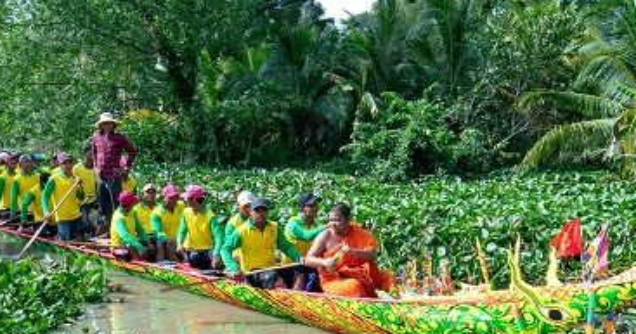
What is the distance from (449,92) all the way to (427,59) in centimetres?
114

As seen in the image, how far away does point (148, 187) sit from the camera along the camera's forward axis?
10938 millimetres

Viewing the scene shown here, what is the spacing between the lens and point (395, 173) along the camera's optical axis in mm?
18502

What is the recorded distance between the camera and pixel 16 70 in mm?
19237

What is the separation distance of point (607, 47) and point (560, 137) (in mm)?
1994

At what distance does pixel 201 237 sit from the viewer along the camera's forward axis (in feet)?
33.3

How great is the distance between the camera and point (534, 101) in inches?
776

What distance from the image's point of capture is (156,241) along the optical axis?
10.8 metres

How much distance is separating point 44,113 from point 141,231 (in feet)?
32.2

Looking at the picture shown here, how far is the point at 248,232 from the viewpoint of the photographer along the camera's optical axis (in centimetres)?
902

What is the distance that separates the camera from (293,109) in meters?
23.4

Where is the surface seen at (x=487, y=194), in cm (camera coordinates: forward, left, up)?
(1338, -255, -42)

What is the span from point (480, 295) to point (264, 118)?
1629cm

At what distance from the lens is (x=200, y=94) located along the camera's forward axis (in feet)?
74.5

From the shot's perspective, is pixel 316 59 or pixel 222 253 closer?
pixel 222 253

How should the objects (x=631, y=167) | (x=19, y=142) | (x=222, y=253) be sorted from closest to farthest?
1. (x=222, y=253)
2. (x=631, y=167)
3. (x=19, y=142)

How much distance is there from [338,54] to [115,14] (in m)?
6.07

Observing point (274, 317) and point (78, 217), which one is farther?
point (78, 217)

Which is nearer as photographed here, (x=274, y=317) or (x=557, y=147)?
(x=274, y=317)

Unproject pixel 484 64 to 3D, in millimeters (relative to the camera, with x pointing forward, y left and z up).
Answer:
(20998, -3924, 2413)

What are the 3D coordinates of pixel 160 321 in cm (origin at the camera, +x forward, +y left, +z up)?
(944, 169, -165)

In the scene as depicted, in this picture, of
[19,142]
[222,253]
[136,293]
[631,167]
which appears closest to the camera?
[222,253]

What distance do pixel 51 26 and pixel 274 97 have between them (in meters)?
5.74
